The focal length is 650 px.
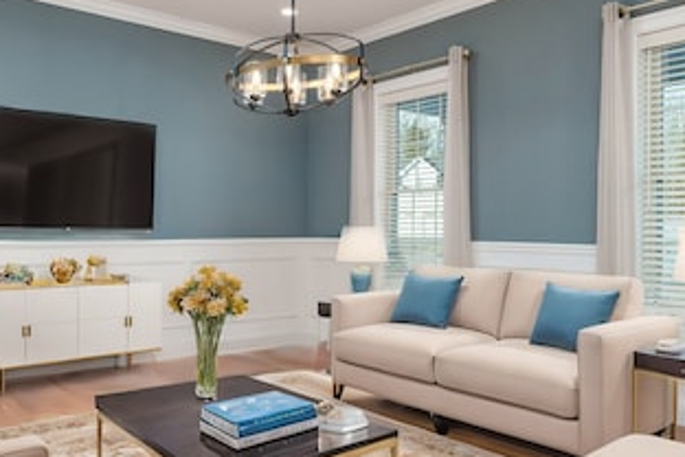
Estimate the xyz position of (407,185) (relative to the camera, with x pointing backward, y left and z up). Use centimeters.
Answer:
(-542, -55, 36)

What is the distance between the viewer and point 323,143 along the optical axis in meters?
6.22

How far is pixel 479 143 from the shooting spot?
4.73 m

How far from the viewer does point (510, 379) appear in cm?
305

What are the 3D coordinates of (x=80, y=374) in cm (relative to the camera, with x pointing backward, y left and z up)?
(-486, 191, -107)

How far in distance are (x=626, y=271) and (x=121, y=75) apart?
13.2 feet

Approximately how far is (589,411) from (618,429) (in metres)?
0.19

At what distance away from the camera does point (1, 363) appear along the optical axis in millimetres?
4358

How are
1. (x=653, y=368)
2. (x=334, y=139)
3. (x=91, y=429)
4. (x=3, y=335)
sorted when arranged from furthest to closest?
(x=334, y=139), (x=3, y=335), (x=91, y=429), (x=653, y=368)

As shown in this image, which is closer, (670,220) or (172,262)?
(670,220)

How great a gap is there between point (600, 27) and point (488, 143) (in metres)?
1.09

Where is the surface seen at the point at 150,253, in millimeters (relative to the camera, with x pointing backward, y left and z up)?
(-5360, 1553, -204)

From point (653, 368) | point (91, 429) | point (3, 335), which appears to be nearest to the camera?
point (653, 368)

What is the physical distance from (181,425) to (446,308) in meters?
1.99

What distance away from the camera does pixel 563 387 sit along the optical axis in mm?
2859

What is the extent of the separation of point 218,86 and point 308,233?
5.35 ft

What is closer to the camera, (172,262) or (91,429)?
(91,429)

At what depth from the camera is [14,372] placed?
188 inches

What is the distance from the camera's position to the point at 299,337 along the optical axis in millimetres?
6240

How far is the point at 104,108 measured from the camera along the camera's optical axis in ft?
17.0

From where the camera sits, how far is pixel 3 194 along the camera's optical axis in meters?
4.72

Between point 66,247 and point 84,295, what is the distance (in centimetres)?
51
